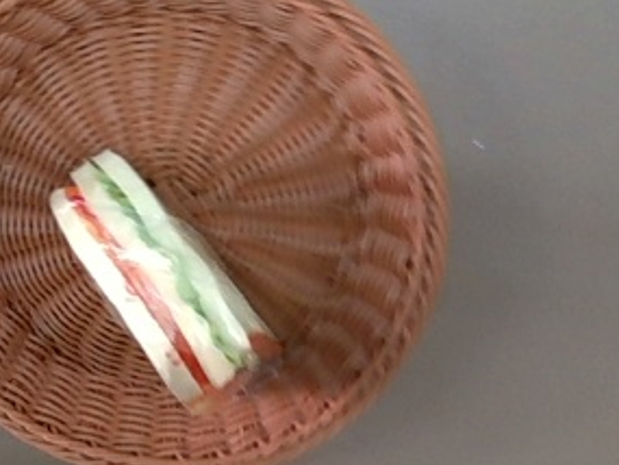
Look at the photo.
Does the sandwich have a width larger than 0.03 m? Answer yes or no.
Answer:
yes
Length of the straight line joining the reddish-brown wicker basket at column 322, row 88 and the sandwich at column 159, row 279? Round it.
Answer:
0.14 m
